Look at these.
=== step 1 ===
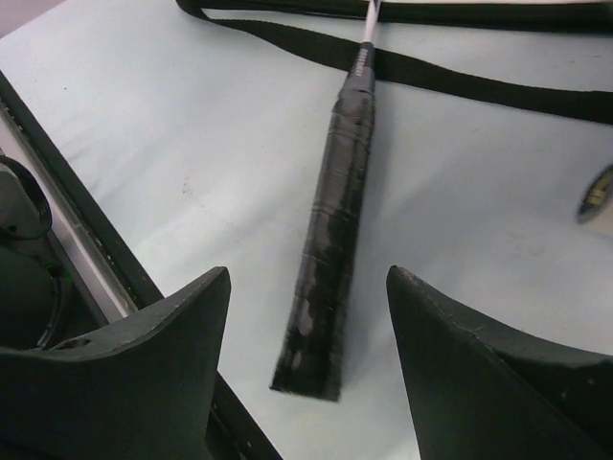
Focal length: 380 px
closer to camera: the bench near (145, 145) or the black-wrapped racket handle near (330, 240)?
black-wrapped racket handle

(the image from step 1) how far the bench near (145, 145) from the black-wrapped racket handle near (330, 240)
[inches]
5.9

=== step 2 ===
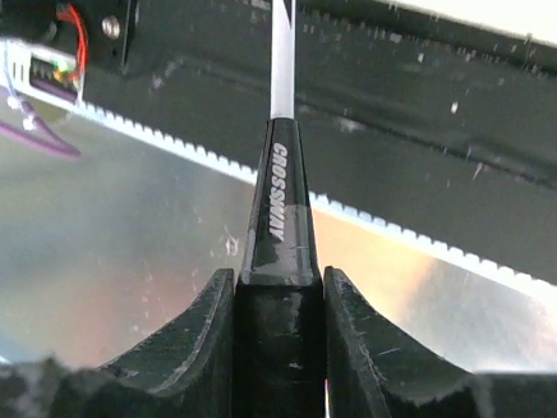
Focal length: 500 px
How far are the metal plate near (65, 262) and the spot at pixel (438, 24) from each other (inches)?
16.6

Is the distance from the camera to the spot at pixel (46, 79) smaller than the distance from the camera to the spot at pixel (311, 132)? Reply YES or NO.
NO.

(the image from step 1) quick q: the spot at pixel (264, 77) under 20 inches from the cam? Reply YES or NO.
YES.

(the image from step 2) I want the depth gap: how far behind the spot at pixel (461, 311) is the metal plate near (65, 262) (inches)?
7.0

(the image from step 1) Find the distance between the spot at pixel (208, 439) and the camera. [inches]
6.5

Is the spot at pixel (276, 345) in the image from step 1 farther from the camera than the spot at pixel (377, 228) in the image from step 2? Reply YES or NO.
NO.

